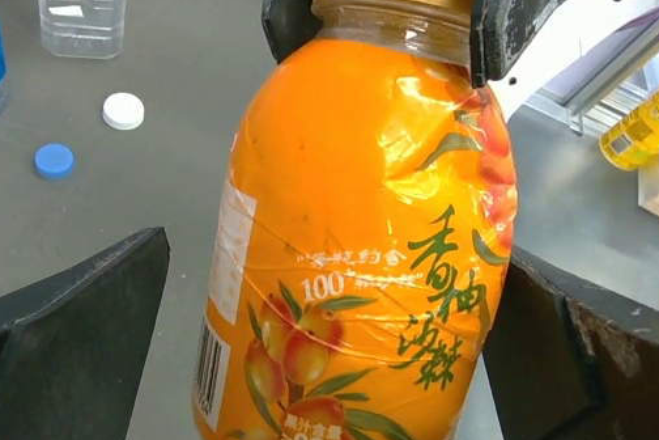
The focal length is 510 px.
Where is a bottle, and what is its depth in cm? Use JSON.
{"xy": [354, 252], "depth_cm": 8.7}
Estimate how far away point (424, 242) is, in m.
0.09
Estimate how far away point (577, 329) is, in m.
0.08
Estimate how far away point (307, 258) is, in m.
0.09
